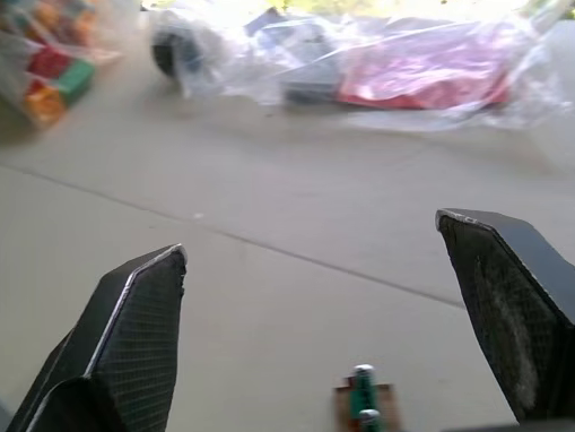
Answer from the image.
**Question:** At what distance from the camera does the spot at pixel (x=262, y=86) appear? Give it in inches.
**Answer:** I'd say 16.8 in.

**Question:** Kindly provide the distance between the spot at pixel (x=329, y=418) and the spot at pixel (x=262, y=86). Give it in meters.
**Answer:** Roughly 0.317 m in a straight line.

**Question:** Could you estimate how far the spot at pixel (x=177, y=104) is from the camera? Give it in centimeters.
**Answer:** Its depth is about 45.3 cm.

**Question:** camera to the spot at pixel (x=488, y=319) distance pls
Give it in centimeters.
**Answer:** 8.0 cm or so.

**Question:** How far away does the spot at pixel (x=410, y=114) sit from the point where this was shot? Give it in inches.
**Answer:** The depth is 14.6 in.

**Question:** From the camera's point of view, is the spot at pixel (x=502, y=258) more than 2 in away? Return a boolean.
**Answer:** True

